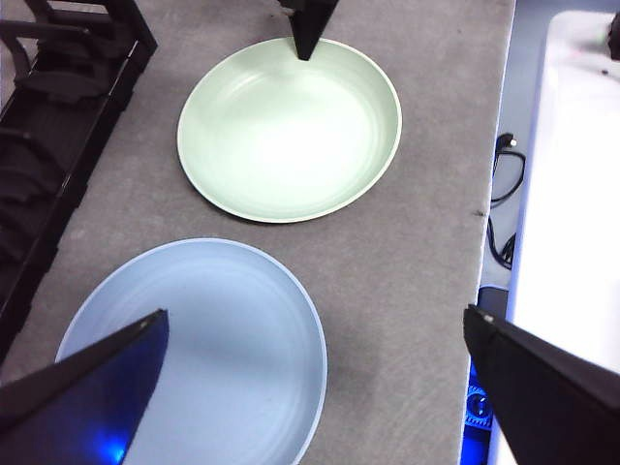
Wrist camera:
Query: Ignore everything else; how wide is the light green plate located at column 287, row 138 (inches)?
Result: Approx. 8.0 inches
